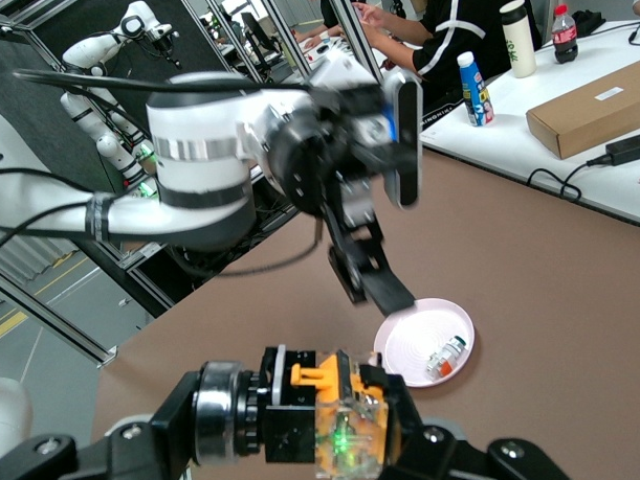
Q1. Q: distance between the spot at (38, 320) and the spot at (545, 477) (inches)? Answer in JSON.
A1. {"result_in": 51.5}

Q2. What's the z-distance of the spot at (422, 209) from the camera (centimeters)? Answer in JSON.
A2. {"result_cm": 102.8}

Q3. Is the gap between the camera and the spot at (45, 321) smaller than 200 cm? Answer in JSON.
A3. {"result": true}

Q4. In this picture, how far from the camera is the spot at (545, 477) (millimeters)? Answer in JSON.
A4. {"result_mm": 92}

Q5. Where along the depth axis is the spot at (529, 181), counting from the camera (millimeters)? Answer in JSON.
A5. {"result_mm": 919}

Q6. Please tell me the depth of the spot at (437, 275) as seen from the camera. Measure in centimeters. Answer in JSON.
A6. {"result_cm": 84.3}

